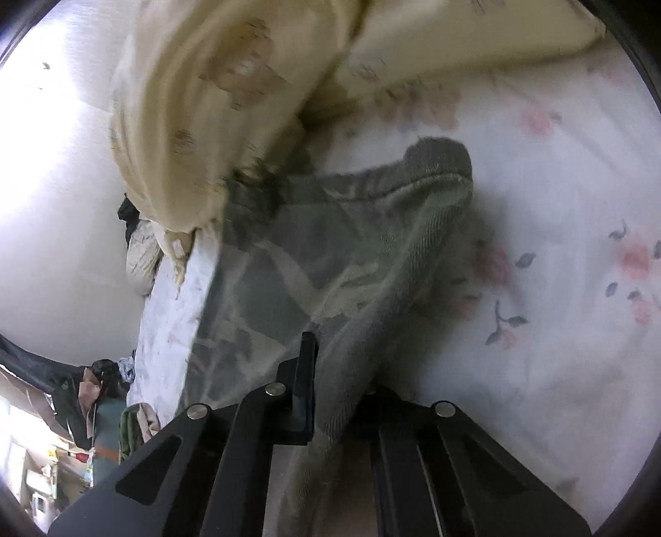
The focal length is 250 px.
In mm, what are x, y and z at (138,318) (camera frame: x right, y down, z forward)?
(-1077, 249, 1214)

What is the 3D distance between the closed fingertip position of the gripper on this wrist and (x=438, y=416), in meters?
0.075

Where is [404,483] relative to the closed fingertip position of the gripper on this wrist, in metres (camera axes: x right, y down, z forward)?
(0.017, 0.010, -0.089)

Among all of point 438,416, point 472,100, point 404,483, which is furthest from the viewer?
point 472,100

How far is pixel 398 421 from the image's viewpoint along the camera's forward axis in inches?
2.51

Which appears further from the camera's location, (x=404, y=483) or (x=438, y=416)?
(x=438, y=416)

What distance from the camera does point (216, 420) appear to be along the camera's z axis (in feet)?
0.217

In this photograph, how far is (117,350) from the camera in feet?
3.729

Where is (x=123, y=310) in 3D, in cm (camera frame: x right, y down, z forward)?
(-114.9, 19.7, 114.9)

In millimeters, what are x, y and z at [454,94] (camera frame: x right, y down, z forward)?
(83, -112, 112)

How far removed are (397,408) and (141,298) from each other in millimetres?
1568

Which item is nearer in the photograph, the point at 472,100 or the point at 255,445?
the point at 255,445

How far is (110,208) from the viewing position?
3.344ft

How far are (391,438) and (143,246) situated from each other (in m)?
1.400

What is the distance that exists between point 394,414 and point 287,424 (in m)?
0.032

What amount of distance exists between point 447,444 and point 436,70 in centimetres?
19.3

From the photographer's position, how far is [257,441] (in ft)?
0.179

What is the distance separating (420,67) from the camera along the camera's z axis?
0.371ft

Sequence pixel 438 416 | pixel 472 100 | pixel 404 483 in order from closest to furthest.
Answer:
pixel 404 483 < pixel 438 416 < pixel 472 100

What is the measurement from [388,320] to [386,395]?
0.086 feet

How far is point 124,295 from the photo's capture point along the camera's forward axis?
114.9cm

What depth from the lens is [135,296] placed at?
3.904 feet

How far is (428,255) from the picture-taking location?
0.279 ft

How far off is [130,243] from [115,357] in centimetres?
71.1
